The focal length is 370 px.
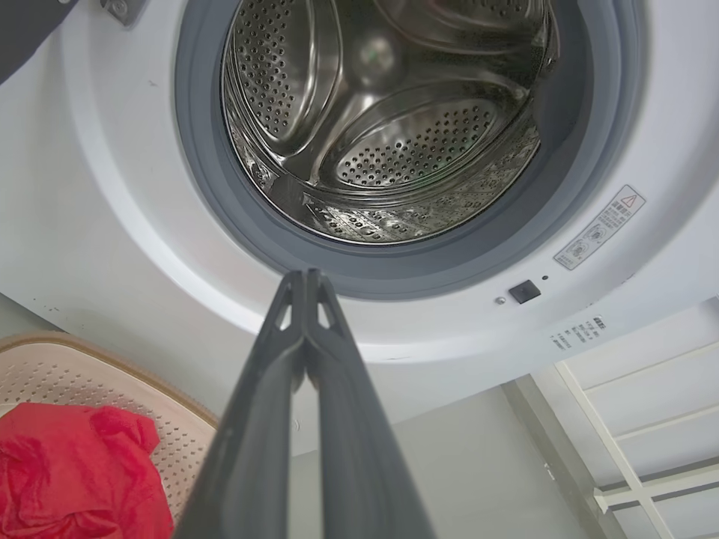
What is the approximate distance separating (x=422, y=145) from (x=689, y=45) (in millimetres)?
475

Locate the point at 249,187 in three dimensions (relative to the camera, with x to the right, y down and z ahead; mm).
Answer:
(-124, -92, 399)

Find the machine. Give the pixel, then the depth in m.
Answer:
(83,247), 0.342 m

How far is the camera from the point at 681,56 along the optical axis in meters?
0.252

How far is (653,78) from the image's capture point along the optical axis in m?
0.262

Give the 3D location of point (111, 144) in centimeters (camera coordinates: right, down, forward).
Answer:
(-21.7, -11.0, 29.3)

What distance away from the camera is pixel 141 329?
1.371 feet

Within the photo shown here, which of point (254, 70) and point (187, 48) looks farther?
point (254, 70)

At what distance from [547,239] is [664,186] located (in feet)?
0.299

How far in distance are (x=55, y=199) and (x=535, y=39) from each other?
0.680 meters

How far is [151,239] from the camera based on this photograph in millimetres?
348

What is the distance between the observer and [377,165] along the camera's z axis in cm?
72.9

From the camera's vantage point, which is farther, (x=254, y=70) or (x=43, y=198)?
(x=254, y=70)

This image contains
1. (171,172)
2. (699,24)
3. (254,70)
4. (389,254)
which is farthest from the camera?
(254,70)

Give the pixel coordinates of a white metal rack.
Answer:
(698, 420)

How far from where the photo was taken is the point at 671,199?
1.027 feet

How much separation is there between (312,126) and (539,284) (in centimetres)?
48.5

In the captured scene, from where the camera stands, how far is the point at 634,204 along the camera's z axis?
322mm

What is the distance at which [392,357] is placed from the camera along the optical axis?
42.8cm
